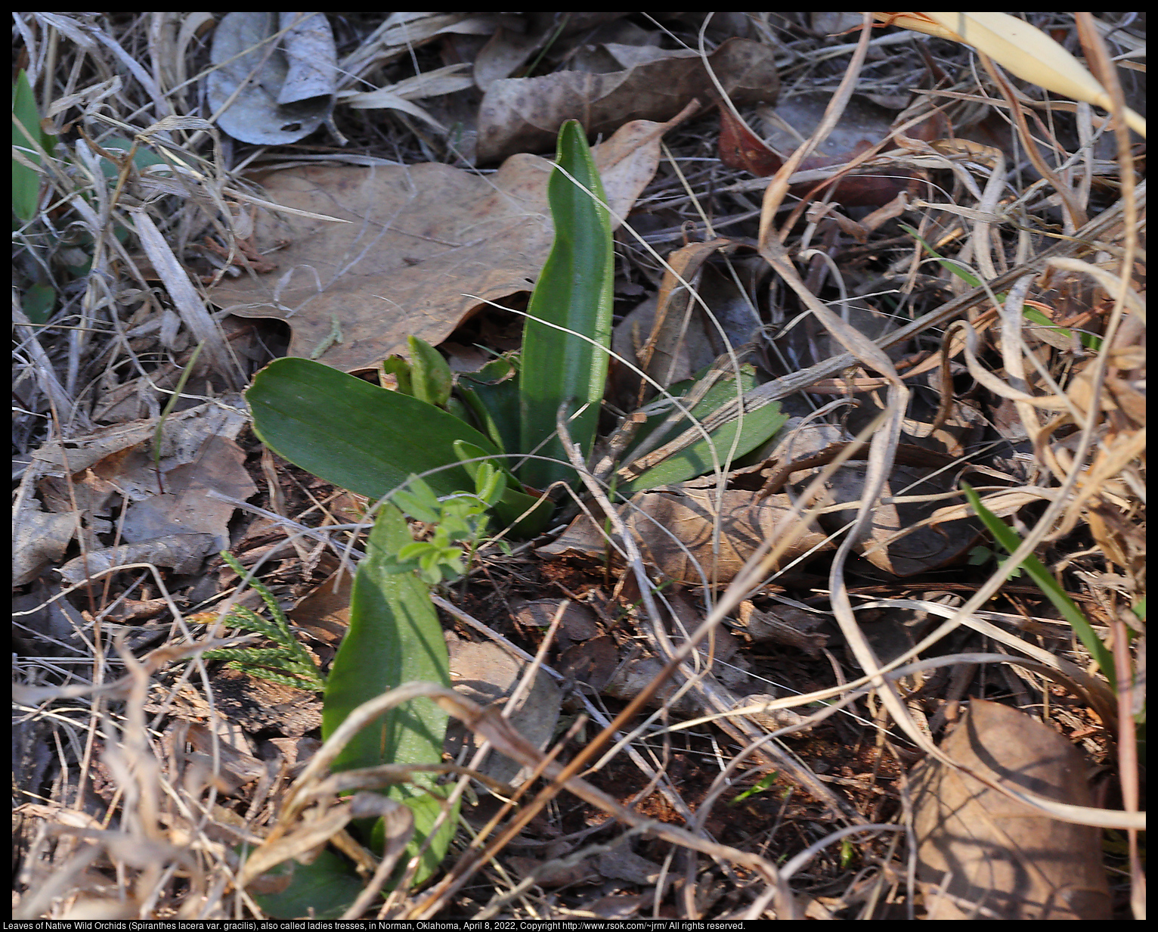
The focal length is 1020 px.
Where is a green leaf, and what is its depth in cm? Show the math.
Pixel: (385, 666)
Opposite edges: (385, 507), (409, 855)
Apparent size = √((409 − 385)² + (855 − 507)²) = 349 px
Physical size ≈ 4.7 cm
Distance = focal length × physical size ÷ apparent size = 1020 × 4.7 ÷ 349 = 13.7 cm
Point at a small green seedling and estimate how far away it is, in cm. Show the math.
Pixel: (278, 632)
Opposite edges: (221, 551), (300, 688)
Apparent size = √((300 − 221)² + (688 − 551)²) = 158 px
Physical size ≈ 2.3 cm
Distance = focal length × physical size ÷ apparent size = 1020 × 2.3 ÷ 158 = 14.8 cm
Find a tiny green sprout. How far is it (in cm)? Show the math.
Pixel: (445, 526)
Opposite edges: (409, 572), (491, 465)
Apparent size = √((491 − 409)² + (572 − 465)²) = 135 px
Physical size ≈ 1.8 cm
Distance = focal length × physical size ÷ apparent size = 1020 × 1.8 ÷ 135 = 13.6 cm
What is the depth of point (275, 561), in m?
0.17
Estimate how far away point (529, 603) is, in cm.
16.0
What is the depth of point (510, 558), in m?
0.17
